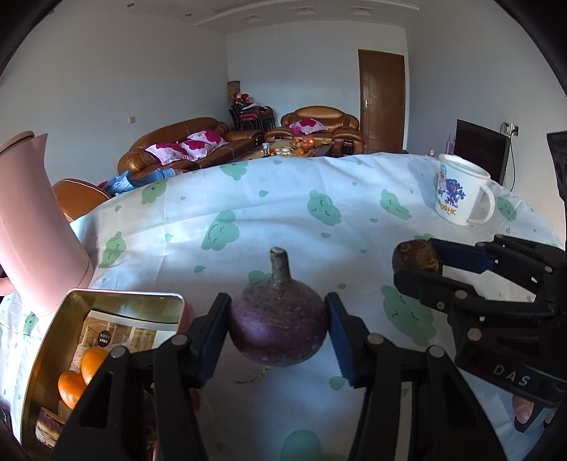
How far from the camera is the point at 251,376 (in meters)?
0.13

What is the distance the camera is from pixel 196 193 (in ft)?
0.96

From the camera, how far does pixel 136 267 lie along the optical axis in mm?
228

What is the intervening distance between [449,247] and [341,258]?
0.388 feet

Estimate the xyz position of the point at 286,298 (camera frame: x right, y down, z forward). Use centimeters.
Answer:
(0.4, 2.5, 9.5)

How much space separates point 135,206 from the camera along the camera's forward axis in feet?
0.91

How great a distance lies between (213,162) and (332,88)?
2.77 m

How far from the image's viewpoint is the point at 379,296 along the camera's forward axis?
7.01 inches

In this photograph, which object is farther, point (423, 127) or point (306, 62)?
point (306, 62)

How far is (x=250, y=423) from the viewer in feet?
0.33

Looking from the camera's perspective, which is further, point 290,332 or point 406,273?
point 406,273

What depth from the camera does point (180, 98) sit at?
2.53m

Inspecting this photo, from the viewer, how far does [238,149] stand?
2.65m

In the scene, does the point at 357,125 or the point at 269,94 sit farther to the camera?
the point at 269,94

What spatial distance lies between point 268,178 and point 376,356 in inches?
11.20

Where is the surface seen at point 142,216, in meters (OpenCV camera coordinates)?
(-0.199, -0.038, 0.273)

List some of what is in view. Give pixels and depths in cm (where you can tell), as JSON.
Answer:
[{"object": "round purple vegetable", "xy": [278, 325], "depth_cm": 8.7}, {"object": "brown fruit", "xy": [416, 255], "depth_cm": 11.8}, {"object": "gold tin box", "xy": [50, 337]}]

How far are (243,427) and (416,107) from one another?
4205 millimetres
